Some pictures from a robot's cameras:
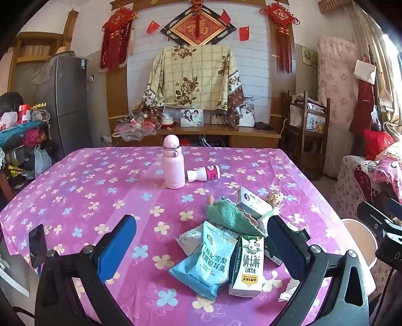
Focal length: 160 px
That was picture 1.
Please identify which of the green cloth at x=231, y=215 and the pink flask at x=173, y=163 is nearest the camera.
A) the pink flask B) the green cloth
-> B) the green cloth
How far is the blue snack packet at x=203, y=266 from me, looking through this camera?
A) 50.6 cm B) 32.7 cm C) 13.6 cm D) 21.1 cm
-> D) 21.1 cm
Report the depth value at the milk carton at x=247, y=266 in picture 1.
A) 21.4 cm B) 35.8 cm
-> A) 21.4 cm
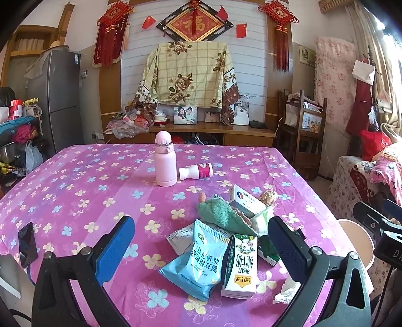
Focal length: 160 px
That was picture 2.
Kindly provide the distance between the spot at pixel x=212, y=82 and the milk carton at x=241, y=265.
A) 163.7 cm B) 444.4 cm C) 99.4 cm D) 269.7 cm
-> A) 163.7 cm
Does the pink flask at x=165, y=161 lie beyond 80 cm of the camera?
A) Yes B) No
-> B) No
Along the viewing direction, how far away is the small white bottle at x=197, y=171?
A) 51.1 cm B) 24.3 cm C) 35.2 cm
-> A) 51.1 cm
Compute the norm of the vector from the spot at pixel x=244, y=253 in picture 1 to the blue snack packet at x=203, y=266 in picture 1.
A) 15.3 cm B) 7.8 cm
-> B) 7.8 cm
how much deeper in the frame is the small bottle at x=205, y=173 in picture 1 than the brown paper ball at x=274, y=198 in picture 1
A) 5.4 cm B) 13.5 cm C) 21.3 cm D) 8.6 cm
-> B) 13.5 cm
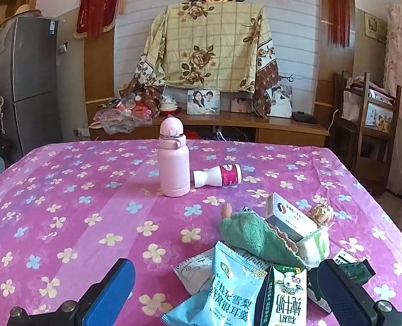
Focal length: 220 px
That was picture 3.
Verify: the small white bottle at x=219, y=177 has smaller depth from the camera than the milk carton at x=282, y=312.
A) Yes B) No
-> B) No
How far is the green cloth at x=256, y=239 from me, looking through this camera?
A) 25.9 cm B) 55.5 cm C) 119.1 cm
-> A) 25.9 cm
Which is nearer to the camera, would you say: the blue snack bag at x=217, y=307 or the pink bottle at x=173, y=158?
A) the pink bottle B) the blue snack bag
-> B) the blue snack bag
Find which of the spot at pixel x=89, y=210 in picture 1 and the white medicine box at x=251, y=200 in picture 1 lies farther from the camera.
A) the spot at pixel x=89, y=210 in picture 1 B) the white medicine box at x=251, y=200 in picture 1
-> A) the spot at pixel x=89, y=210 in picture 1
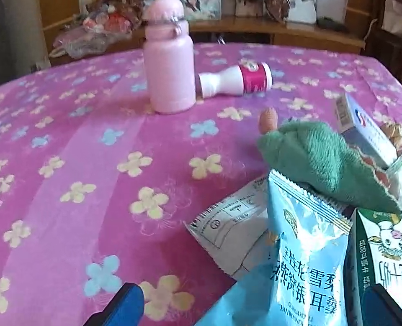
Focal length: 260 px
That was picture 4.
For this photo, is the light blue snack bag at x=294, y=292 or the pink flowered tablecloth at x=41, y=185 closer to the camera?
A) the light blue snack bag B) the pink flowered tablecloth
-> A) the light blue snack bag
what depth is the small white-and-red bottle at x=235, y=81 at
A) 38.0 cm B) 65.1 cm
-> A) 38.0 cm
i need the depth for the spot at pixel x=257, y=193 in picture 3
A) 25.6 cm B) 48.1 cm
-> B) 48.1 cm
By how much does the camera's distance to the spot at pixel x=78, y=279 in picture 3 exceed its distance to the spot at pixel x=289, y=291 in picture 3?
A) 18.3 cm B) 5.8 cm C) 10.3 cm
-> B) 5.8 cm
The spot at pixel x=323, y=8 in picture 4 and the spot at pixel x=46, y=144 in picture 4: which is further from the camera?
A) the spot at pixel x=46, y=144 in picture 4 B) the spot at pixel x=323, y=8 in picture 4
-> B) the spot at pixel x=323, y=8 in picture 4
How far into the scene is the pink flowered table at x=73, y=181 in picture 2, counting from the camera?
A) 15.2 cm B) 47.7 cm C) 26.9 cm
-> B) 47.7 cm
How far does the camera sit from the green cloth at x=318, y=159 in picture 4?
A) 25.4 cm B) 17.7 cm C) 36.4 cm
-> B) 17.7 cm
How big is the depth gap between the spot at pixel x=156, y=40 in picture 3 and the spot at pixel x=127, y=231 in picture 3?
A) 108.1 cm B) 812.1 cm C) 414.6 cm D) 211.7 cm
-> A) 108.1 cm
